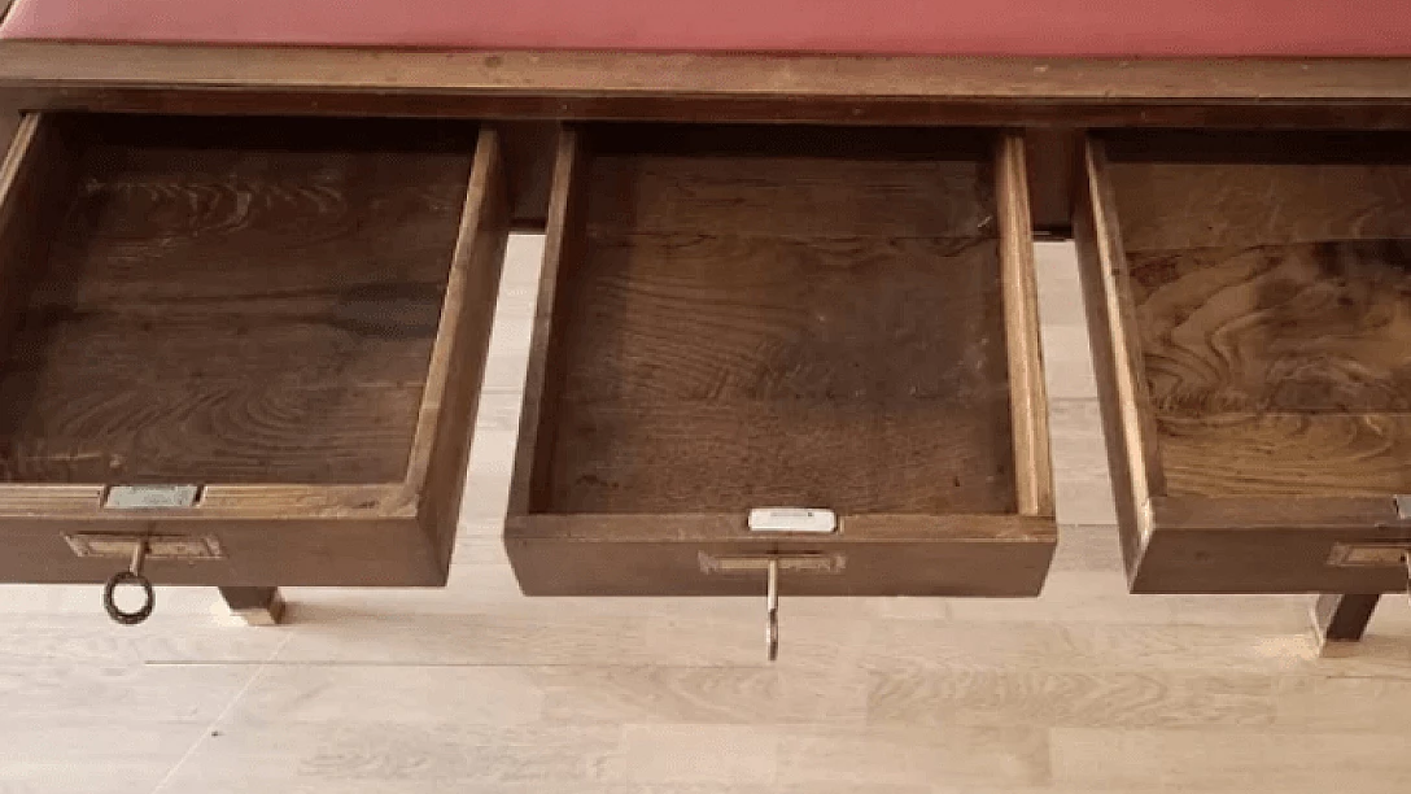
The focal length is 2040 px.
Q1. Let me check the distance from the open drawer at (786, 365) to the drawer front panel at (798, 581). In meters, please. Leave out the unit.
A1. 0.21

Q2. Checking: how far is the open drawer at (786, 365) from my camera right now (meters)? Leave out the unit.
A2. 1.56

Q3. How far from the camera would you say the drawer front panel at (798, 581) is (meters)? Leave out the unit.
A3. 1.40

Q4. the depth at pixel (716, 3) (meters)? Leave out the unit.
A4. 1.47

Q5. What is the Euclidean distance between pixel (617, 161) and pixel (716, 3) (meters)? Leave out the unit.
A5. 0.25

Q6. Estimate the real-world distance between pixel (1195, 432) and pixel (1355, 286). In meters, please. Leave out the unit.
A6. 0.19

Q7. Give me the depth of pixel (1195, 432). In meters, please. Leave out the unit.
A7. 1.51

